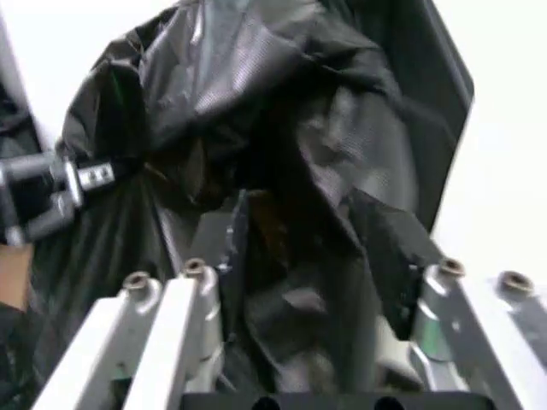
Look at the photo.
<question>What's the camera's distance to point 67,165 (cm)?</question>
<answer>approximately 22.0 cm</answer>
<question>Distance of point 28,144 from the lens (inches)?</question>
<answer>approximately 27.2 in</answer>
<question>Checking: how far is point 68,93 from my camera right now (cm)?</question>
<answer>approximately 61.3 cm</answer>
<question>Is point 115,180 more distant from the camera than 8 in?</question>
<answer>yes</answer>
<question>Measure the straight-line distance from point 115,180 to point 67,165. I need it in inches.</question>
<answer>approximately 1.4 in</answer>
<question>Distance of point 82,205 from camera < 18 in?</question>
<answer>yes</answer>
